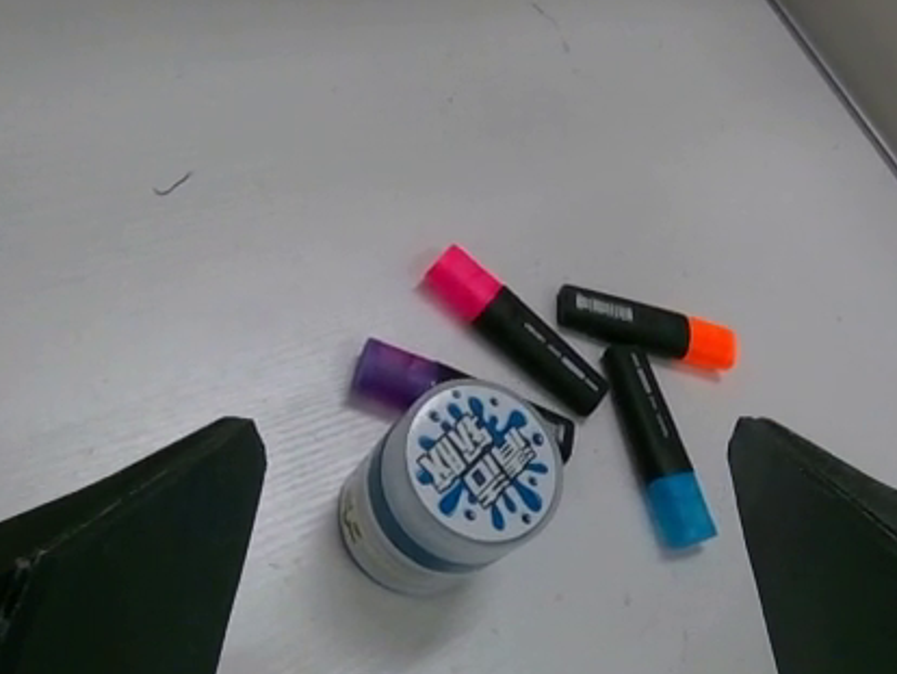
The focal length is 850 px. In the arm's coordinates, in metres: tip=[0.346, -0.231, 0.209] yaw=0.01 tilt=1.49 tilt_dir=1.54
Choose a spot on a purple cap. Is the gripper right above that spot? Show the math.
Purple cap: at (393, 378)
Going straight down, the gripper lands at: (260, 670)
Error right in the image ≈ 0.032 m
Error up in the image ≈ 0.119 m
Image right, in the arm's axes = (cos(yaw), sin(yaw)) = (cos(0.01), sin(0.01)) = (1.000, 0.010)
Image up, in the arm's axes = (-sin(yaw), cos(yaw)) = (-0.010, 1.000)
Move = error right * image right + error up * image up = 0.032 * (1.000, 0.010) + 0.119 * (-0.010, 1.000) = (0.031, 0.119) m
Goal = tip + move = (0.346, -0.231) + (0.031, 0.119) = (0.377, -0.112) m
Length of the move = sqrt(0.031^2 + 0.119^2) = 0.123 m
Lined up (within 0.02 m)? 0.123 >= 0.02, so no
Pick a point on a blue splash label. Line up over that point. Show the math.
Blue splash label: at (484, 460)
Going straight down, the gripper lands at: (260, 670)
Error right in the image ≈ 0.054 m
Error up in the image ≈ 0.062 m
Image right, in the arm's axes = (cos(yaw), sin(yaw)) = (cos(0.01), sin(0.01)) = (1.000, 0.010)
Image up, in the arm's axes = (-sin(yaw), cos(yaw)) = (-0.010, 1.000)
Move = error right * image right + error up * image up = 0.054 * (1.000, 0.010) + 0.062 * (-0.010, 1.000) = (0.053, 0.063) m
Goal = tip + move = (0.346, -0.231) + (0.053, 0.063) = (0.399, -0.168) m
Length of the move = sqrt(0.053^2 + 0.063^2) = 0.082 m
Lined up before moving (within 0.02 m)? 0.082 >= 0.02, so no
